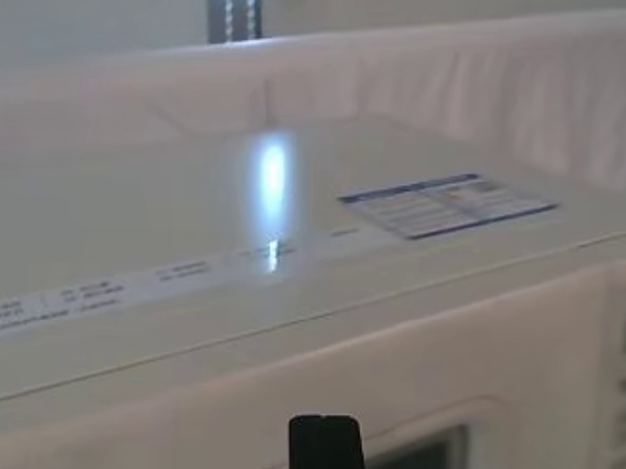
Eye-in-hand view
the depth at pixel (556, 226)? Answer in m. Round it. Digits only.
0.36
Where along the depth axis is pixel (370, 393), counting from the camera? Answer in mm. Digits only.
272
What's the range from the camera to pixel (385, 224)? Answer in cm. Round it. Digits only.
36
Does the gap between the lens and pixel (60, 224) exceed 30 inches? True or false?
false
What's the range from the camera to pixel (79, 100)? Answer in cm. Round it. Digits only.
52
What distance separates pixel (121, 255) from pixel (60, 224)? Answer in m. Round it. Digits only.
0.05
